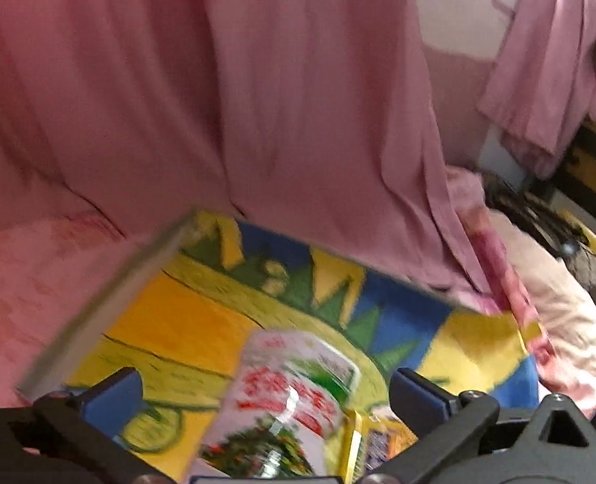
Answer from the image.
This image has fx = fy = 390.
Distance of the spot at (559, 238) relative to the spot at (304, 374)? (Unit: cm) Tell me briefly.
The straight-line distance between the spot at (304, 374) and the spot at (559, 238) is 49.8 centimeters.
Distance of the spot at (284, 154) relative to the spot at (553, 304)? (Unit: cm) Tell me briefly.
The straight-line distance between the spot at (553, 304) and the spot at (284, 154) is 39.6 centimeters.
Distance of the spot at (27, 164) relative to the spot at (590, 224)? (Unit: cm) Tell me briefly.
The straight-line distance between the spot at (590, 224) and the spot at (27, 164) is 99.5 centimeters.
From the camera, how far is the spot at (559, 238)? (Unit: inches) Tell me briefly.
The spot at (559, 238) has a depth from the camera of 20.4 inches.
